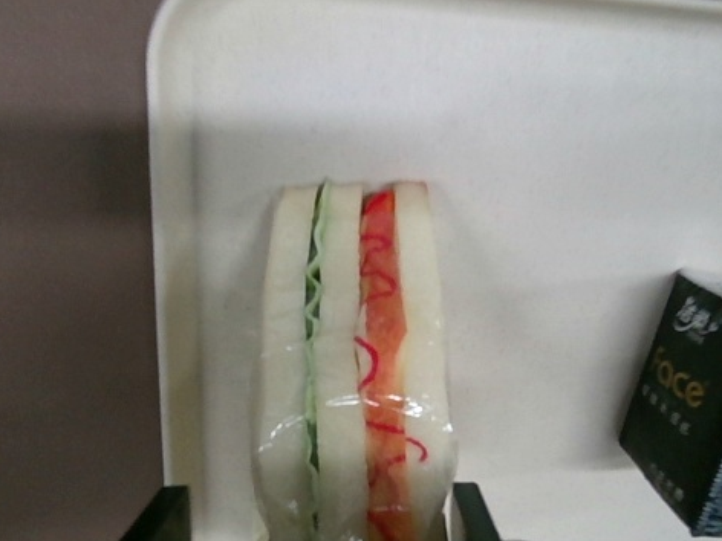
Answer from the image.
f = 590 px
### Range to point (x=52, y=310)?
~20.8 cm

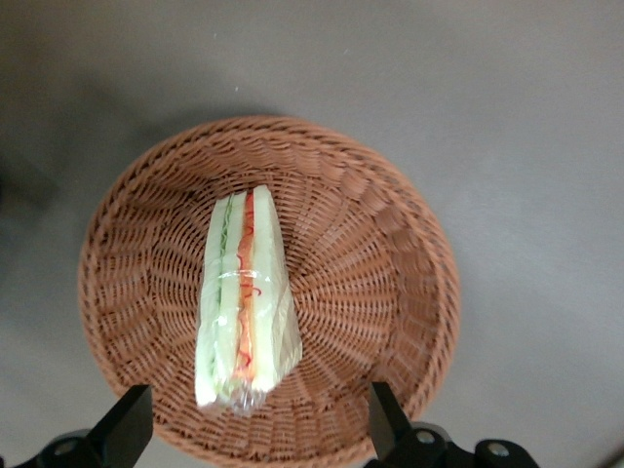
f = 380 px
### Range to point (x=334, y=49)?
~29.1 cm

